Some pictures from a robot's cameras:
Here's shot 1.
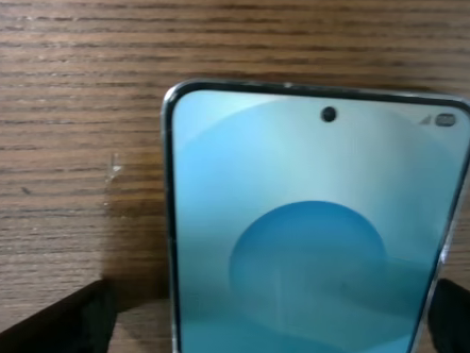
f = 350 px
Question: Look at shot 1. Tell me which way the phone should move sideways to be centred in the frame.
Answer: left

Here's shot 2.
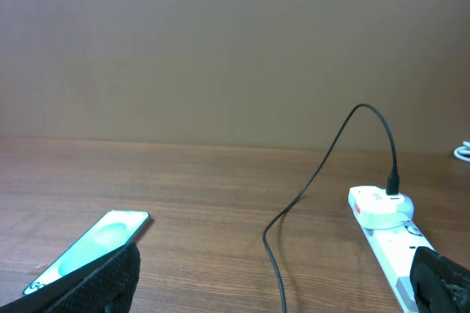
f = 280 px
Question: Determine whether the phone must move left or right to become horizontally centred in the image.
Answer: right

